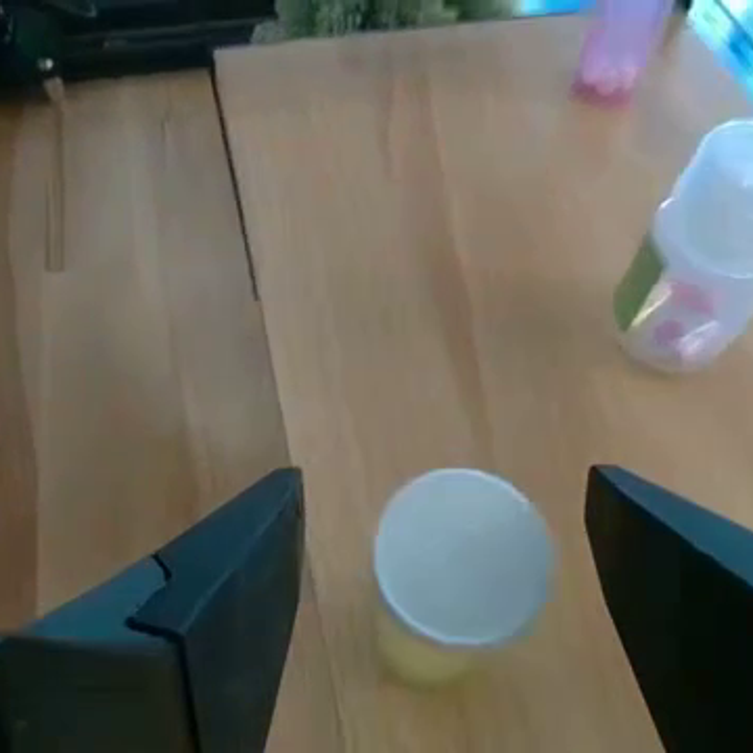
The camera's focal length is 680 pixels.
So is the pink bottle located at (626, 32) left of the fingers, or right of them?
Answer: right
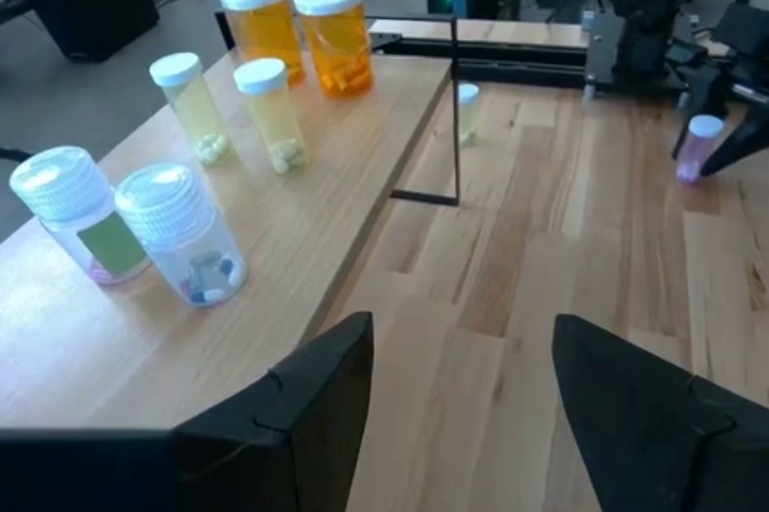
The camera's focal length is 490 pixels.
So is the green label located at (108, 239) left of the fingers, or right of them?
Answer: left
